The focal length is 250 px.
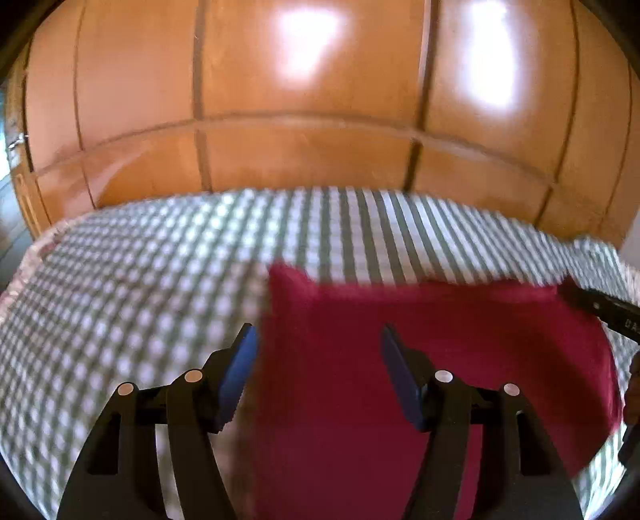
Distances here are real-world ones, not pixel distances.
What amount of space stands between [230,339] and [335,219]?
23.0cm

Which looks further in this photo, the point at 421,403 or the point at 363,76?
the point at 363,76

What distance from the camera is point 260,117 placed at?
14.29 inches

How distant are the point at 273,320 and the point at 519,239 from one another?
0.474m

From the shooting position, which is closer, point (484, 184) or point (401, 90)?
point (401, 90)

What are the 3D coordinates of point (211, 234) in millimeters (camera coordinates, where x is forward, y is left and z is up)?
(324, 152, 48)

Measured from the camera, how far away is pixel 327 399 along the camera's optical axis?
17.0cm

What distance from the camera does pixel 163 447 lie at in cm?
12.2

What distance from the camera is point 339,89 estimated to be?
0.331 m

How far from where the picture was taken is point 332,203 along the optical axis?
0.394 metres

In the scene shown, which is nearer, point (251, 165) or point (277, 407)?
point (277, 407)

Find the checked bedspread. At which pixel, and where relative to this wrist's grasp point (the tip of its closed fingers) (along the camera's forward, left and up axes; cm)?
(140, 300), offset (9.6, 20.5, -0.2)

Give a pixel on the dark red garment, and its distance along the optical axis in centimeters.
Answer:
(487, 333), 20.9 centimeters

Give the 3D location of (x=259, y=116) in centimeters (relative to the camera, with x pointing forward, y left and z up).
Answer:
(36.2, 10.4, 26.6)

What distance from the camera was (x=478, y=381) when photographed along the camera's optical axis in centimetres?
17.4

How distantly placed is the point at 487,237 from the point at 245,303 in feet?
1.338

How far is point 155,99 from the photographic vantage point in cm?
31.5

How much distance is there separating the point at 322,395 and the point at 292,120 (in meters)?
0.407

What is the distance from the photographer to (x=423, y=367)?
0.080m
